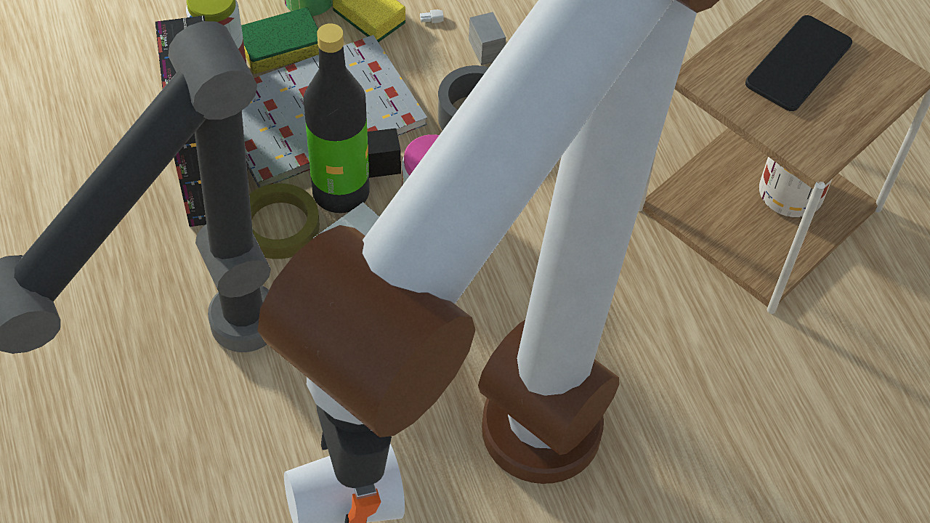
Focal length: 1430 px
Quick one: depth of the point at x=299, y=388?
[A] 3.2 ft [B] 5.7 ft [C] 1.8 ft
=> B
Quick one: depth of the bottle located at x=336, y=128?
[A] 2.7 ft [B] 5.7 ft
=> B
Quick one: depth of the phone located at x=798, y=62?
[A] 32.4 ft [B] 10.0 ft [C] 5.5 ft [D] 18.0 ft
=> C
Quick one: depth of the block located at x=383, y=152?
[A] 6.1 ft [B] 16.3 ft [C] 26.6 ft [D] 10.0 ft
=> A
